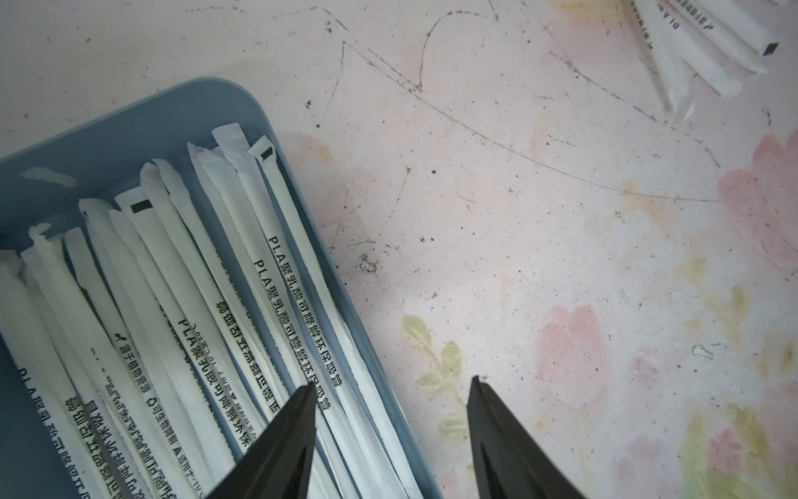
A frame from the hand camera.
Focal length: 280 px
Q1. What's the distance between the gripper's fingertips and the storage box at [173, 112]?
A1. 16 cm.

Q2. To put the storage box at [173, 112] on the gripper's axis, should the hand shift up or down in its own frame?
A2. Up.

